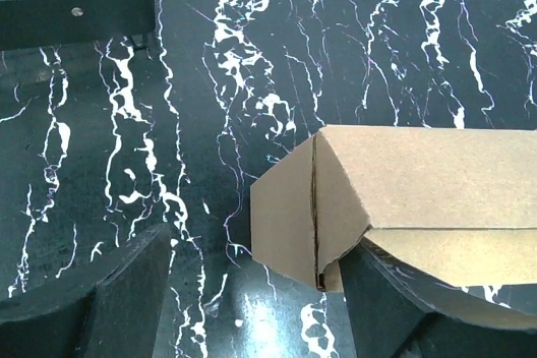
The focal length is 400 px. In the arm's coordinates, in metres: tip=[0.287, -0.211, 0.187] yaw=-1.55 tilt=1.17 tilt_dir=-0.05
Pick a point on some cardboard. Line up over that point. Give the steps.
Cardboard: pixel (476, 206)
Going straight down, the gripper lands at: (223, 275)
Offset right in the picture ~ 0.063 m
Offset up in the picture ~ 0.005 m
Picture right, in the arm's axes = (cos(yaw), sin(yaw)) = (cos(-1.55), sin(-1.55)) = (0.021, -1.000)
Picture up, in the arm's axes = (-sin(yaw), cos(yaw)) = (1.000, 0.021)
Move = offset right * picture right + offset up * picture up = 0.063 * (0.021, -1.000) + 0.005 * (1.000, 0.021) = (0.006, -0.063) m
New position = tip + move = (0.287, -0.211) + (0.006, -0.063) = (0.293, -0.274) m
Length of the move = sqrt(0.006**2 + (-0.063)**2) = 0.063 m
Lined up to begin with (within 0.02 m)? 0.063 >= 0.02, so no
